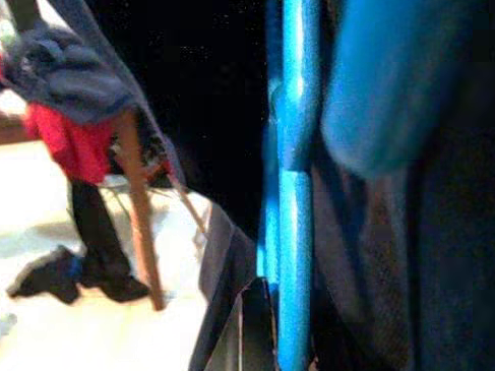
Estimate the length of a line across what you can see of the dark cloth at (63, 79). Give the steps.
Physical size ≈ 25.2 cm
Edge pixels: (18, 41), (109, 117)
Size in pixels = √((109 − 18)² + (117 − 41)²) = 119 px
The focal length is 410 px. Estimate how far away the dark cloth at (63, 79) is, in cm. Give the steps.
Distance = focal length × physical size ÷ size in pixels = 410 × 25.2 ÷ 119 = 86.8 cm
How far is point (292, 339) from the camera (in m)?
0.07
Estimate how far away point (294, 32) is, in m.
0.06
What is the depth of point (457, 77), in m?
0.06
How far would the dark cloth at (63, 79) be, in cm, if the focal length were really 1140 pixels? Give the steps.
Distance = focal length × physical size ÷ size in pixels = 1140 × 25.2 ÷ 119 = 241.4 cm
